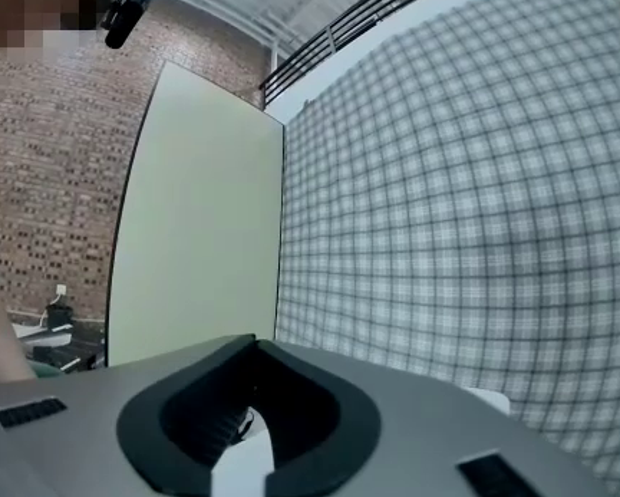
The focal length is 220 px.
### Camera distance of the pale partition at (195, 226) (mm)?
850 mm

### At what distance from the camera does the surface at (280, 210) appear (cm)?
126.6 cm

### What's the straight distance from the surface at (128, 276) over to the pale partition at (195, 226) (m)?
0.353 m

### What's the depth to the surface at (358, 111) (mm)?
896 mm

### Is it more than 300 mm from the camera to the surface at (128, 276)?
yes

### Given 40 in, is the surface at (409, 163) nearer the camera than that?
yes

